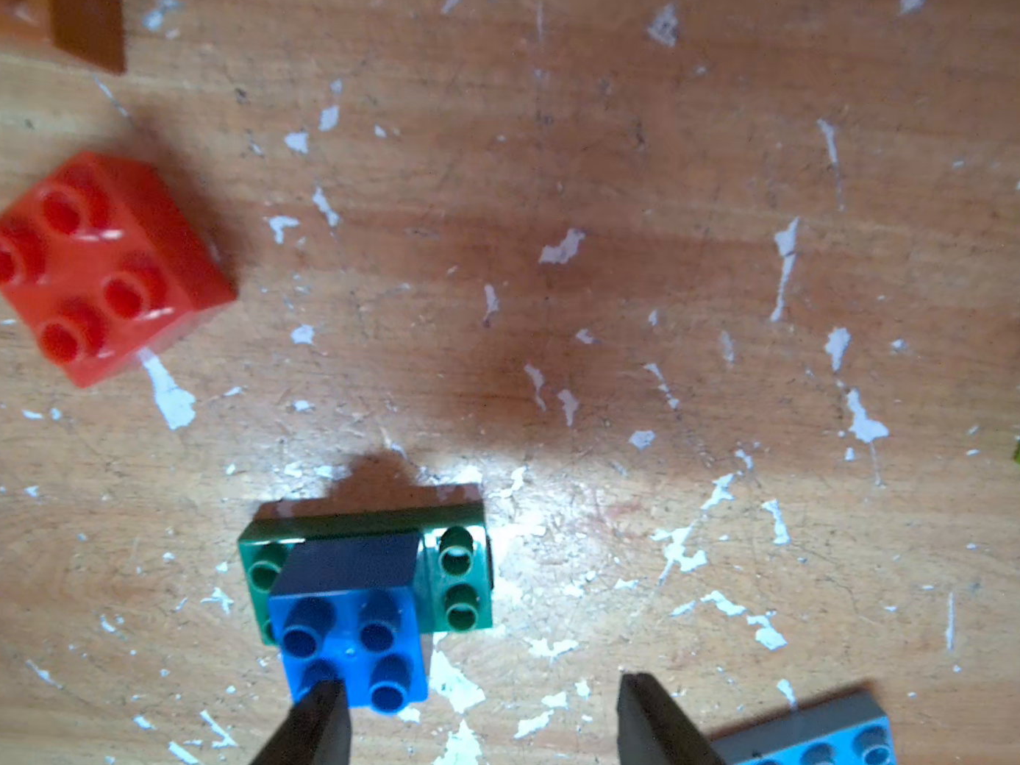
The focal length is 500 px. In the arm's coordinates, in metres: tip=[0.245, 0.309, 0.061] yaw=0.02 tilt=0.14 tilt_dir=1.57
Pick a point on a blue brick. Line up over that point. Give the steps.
Blue brick: pixel (815, 761)
Going straight down, the gripper lands at: (486, 578)
Offset right in the image ≈ 0.100 m
Offset up in the image ≈ -0.059 m
Image right, in the arm's axes = (cos(yaw), sin(yaw)) = (cos(0.02), sin(0.02)) = (1.000, 0.020)
Image up, in the arm's axes = (-sin(yaw), cos(yaw)) = (-0.020, 1.000)
Move = offset right * image right + offset up * image up = 0.100 * (1.000, 0.020) + (-0.059) * (-0.020, 1.000) = (0.101, -0.057) m
Target = tip + move = (0.245, 0.309) + (0.101, -0.057) = (0.346, 0.252) m
Distance to move = sqrt(0.101^2 + (-0.057)^2) = 0.116 m
Lined up to begin with (within 0.02 m)? 0.116 >= 0.02, so no
